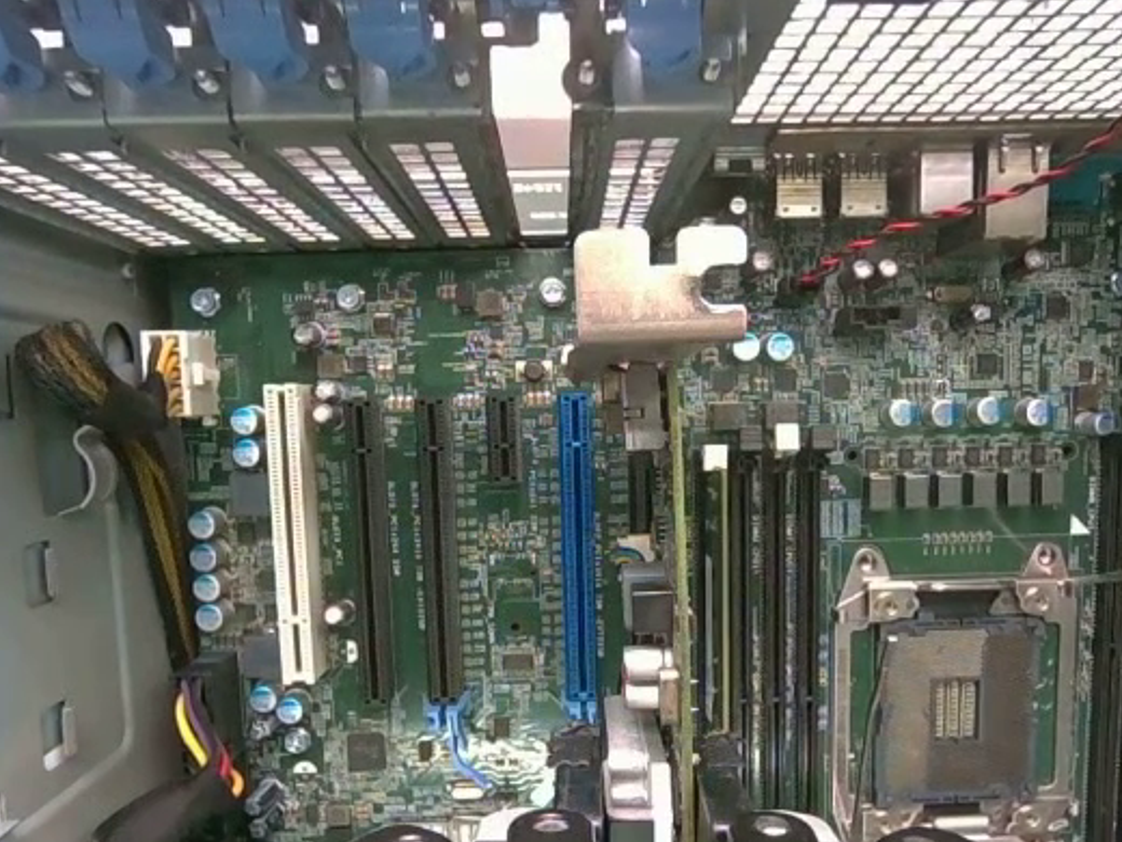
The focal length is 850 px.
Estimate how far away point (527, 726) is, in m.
0.259
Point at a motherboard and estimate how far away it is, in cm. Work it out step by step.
Position in the image: (434, 560)
Edges: (196, 542), (1100, 522)
Apparent span = sqrt((1100 - 196)^2 + (542 - 522)^2) = 904 px
Physical span ≈ 27.2 cm
Distance from the camera = focal length * physical span / apparent span = 850 * 27.2 / 904 = 25.6 cm
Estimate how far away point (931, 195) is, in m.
0.221
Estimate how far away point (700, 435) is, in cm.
25.2
